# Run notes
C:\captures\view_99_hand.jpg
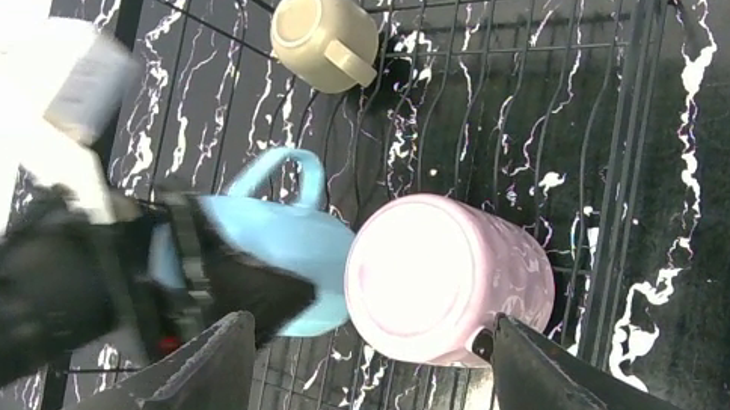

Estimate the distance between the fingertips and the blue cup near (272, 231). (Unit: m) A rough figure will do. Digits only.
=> 0.16
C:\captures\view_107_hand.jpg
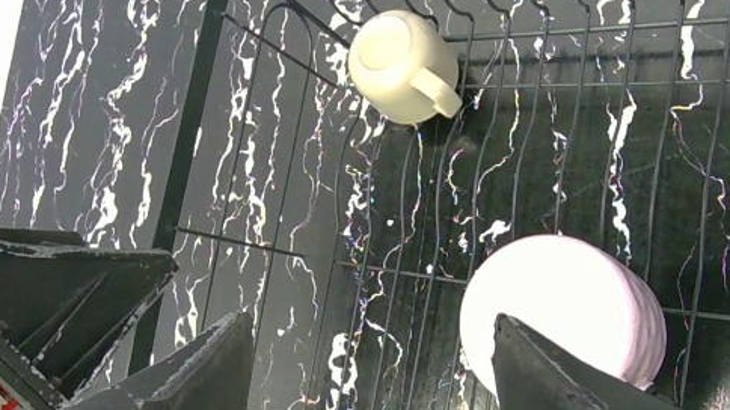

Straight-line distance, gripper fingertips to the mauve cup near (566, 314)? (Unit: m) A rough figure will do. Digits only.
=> 0.14
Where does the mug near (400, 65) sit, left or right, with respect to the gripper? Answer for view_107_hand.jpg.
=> right
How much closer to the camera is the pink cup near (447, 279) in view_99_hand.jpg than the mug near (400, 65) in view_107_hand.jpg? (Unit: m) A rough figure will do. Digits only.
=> 0.09
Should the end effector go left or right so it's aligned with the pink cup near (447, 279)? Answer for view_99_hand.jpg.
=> right
